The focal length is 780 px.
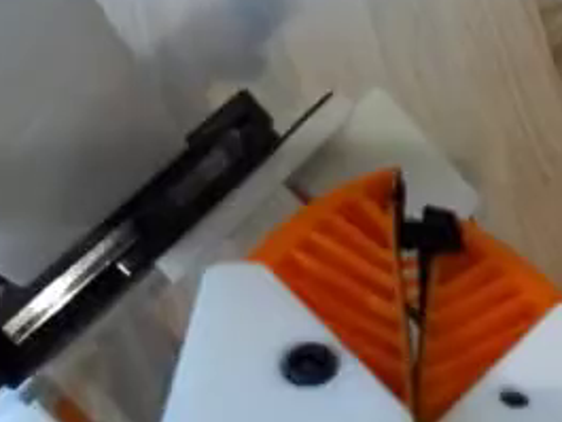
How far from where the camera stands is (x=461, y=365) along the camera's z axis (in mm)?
159

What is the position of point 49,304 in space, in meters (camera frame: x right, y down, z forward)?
(-0.059, 0.024, 0.215)

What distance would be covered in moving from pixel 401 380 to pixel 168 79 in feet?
0.944

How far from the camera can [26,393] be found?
0.751ft

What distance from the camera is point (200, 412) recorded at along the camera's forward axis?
0.456ft

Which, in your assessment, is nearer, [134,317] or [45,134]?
[45,134]

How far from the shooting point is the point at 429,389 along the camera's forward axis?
0.154 meters

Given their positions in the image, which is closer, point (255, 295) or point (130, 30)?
point (255, 295)

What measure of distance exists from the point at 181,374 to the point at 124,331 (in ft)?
0.905

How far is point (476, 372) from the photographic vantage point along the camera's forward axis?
0.157 metres

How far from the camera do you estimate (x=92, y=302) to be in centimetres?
22.5

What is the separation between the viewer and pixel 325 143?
0.230 m

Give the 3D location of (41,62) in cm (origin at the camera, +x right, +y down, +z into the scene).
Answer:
(-4.7, -3.0, 16.2)

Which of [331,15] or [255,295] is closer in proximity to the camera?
[255,295]

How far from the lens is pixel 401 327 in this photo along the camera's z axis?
0.536 feet

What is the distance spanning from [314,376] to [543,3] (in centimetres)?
32.9

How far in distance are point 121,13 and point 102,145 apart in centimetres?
23.4

